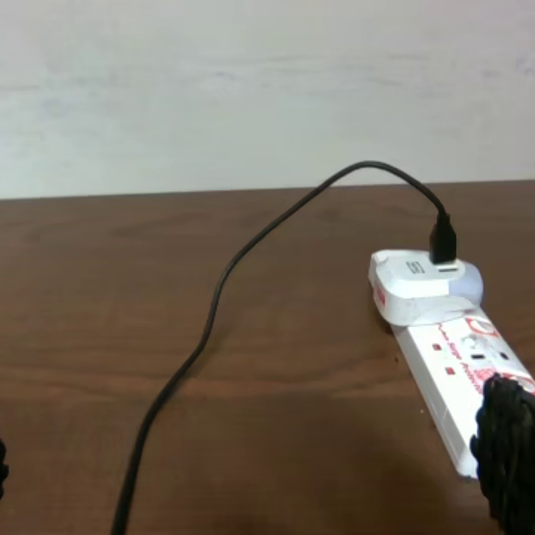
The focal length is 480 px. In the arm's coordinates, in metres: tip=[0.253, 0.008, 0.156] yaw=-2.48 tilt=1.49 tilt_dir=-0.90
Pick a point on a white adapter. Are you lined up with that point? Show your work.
White adapter: pixel (427, 294)
Spot straight below the gripper: below the picture
Gap right in the picture ≈ 0.128 m
Gap up in the picture ≈ 0.206 m
Picture right, in the arm's axes = (cos(yaw), sin(yaw)) = (cos(-2.48), sin(-2.48)) = (-0.789, -0.614)
Picture up, in the arm's axes = (-sin(yaw), cos(yaw)) = (0.614, -0.789)
Move = gap right × picture right + gap up × picture up = 0.128 × (-0.789, -0.614) + 0.206 × (0.614, -0.789) = (0.025, -0.241) m
New position = tip + move = (0.253, 0.008) + (0.025, -0.241) = (0.278, -0.233) m
Length of the move = √(0.025² + (-0.241)²) = 0.242 m
Lined up (within 0.02 m)? 0.242 ≥ 0.02, so no
